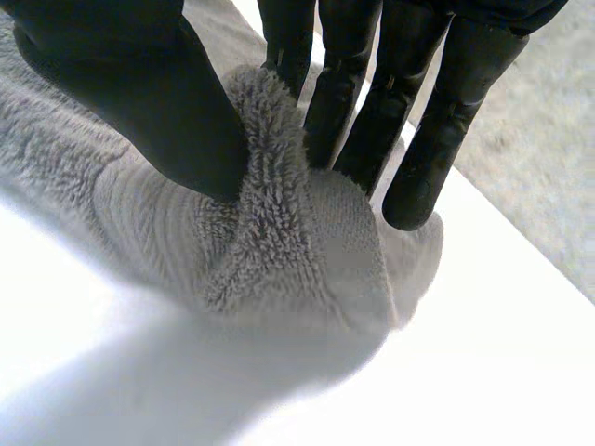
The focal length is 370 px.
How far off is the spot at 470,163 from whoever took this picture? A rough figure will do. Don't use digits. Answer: twenty-four inches
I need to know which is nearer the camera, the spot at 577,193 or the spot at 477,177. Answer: the spot at 577,193
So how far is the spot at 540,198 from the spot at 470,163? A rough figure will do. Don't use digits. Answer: five inches
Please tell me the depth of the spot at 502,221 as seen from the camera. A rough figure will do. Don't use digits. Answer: twenty-two inches
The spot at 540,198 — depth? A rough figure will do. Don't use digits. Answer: twenty-two inches
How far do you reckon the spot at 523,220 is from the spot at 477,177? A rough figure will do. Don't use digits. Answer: four inches
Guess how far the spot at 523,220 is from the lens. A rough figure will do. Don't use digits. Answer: twenty-two inches
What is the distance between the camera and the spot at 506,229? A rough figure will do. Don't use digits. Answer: twenty-two inches
